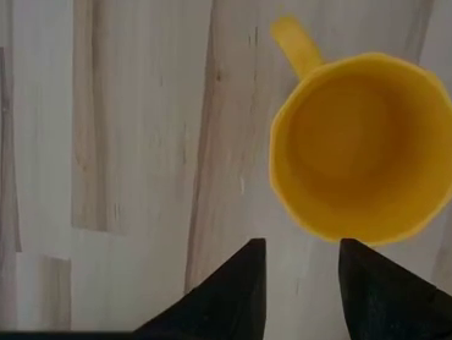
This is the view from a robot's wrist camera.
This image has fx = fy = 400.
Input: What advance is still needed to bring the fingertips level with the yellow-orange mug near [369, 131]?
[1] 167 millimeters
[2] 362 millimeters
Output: 1
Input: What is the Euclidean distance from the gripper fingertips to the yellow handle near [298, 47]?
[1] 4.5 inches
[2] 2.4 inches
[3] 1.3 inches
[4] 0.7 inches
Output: 1
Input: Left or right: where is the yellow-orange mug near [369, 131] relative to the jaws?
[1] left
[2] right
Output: 2
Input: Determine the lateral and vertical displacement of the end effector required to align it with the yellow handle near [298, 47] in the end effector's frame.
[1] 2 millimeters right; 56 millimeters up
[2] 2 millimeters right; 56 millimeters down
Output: 1
